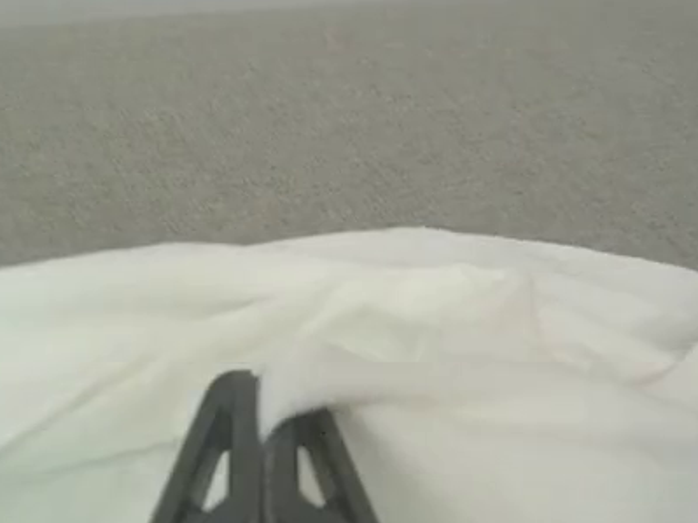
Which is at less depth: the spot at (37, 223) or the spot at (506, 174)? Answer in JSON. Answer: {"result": "spot at (37, 223)"}
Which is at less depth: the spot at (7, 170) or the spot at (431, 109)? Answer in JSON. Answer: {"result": "spot at (7, 170)"}
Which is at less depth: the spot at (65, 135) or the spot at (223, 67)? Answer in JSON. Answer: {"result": "spot at (65, 135)"}
